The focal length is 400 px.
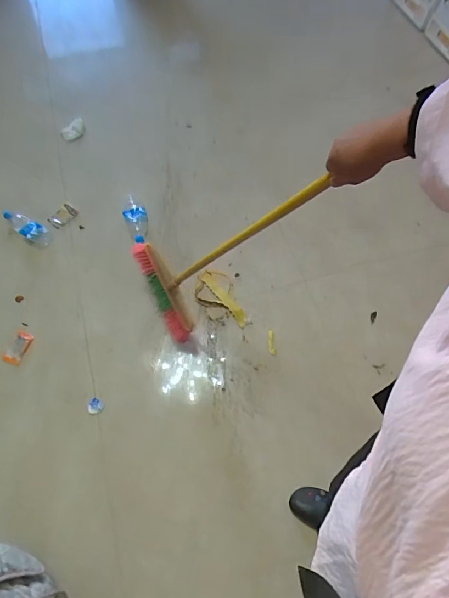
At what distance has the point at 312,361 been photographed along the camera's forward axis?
4.540ft

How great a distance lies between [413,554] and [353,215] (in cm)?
157.5

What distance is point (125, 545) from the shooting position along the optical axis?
114.5 cm

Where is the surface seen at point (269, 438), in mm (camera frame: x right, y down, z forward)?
(146, 455, 1297)

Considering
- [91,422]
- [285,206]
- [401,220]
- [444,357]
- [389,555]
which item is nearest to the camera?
[444,357]

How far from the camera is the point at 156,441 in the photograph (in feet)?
4.235

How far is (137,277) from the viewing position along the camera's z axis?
1.545 metres

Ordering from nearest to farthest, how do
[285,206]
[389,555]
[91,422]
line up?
[389,555] < [285,206] < [91,422]

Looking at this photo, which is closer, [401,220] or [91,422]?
[91,422]

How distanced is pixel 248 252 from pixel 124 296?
0.519 m

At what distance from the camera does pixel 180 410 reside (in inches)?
52.91

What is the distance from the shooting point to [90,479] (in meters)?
1.211

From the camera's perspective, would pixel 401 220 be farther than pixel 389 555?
Yes

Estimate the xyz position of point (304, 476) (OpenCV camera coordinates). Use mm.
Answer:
(252, 558, 1251)

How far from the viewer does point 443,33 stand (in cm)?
201.5

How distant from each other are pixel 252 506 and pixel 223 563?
16.9 cm

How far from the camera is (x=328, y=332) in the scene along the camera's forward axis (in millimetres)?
1432

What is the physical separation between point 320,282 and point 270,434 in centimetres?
58.4

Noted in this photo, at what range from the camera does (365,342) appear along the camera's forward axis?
1422mm

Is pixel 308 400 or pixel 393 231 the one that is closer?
pixel 308 400

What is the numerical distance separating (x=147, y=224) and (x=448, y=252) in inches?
47.92

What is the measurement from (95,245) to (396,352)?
48.95 inches

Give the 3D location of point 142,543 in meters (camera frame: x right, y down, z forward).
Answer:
(-0.236, 0.709, 1.156)
